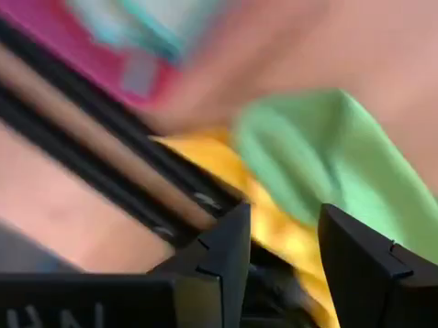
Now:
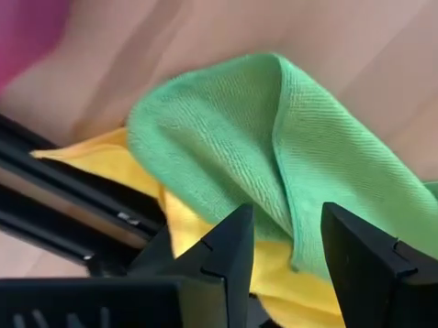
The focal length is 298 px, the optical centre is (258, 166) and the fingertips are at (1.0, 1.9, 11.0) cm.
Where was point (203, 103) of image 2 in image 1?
[287, 119]
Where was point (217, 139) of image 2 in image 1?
[293, 147]
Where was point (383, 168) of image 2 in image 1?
[406, 182]
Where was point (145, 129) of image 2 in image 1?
[246, 134]
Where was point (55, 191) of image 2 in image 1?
[154, 166]
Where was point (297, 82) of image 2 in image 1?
[355, 112]
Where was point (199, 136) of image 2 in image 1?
[281, 143]
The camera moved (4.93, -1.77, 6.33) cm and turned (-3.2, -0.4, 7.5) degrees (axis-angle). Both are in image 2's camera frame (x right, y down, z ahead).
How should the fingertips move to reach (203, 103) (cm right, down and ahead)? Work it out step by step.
Match in image 1: (287, 119)
Lens distortion: small
Without the rotation = (287, 119) rotated by (3.2, 0.4, -7.5) degrees = (282, 98)
Disparity in x = 282 - 203 = 79 px
Pixels from centre = 282 - 258 = 24 px
Depth = (focal length × move right - pixels from centre × move ahead) / disparity = (298 × 4.93 - 24 × 6.33) / 79 = (1469.14 - 151.92) / 79 = 1317.22 / 79 = 16.7 cm
Right of the camera = (x - centre x) × depth / focal length = (203 - 258) × 16.7 / 298 = -3.1 cm
Down from the camera = (y - centre y) × depth / focal length = (103 - 166) × 16.7 / 298 = -3.5 cm
From the fingertips = (right, down, depth) - fingertips = (-3.1, -3.5, 16.7) - (1.0, 1.9, 11.0) = (-4.1, -5.4, 5.7) cm
Between the fingers? no
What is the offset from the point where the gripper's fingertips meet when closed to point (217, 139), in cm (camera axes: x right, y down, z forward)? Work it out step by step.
Match in image 1: (293, 147)
Lens distortion: small
Without the rotation = (293, 147) rotated by (3.2, 0.4, -7.5) degrees = (291, 126)
Disparity in x = 291 - 217 = 74 px
Pixels from centre = 291 - 258 = 33 px
Depth = (focal length × move right - pixels from centre × move ahead) / disparity = (298 × 4.93 - 33 × 6.33) / 74 = (1469.14 - 208.89) / 74 = 1260.25 / 74 = 17.0 cm
Right of the camera = (x - centre x) × depth / focal length = (217 - 258) × 17.0 / 298 = -2.3 cm
Down from the camera = (y - centre y) × depth / focal length = (139 - 166) × 17.0 / 298 = -1.5 cm
From the fingertips = (right, down, depth) - fingertips = (-2.3, -1.5, 17.0) - (1.0, 1.9, 11.0) = (-3.3, -3.4, 6.0) cm
Between the fingers? no
